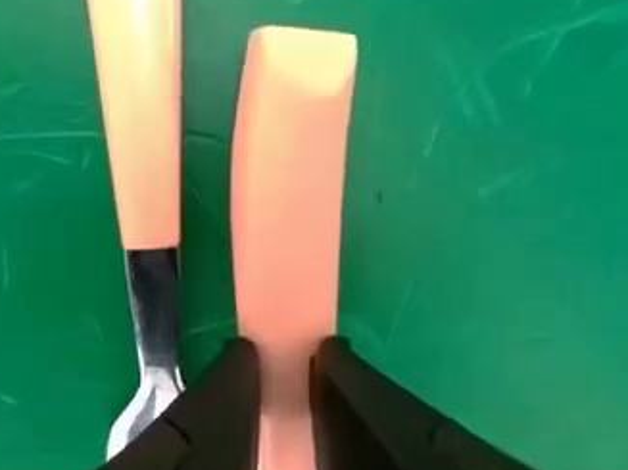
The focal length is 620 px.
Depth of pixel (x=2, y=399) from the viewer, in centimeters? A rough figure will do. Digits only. 11
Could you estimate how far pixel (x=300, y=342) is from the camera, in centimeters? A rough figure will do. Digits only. 12
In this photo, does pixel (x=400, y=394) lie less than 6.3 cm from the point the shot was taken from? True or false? false
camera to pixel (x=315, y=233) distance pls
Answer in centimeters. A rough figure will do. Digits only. 12
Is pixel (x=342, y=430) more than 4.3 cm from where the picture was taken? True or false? true
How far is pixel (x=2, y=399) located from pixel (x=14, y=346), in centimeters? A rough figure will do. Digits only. 1
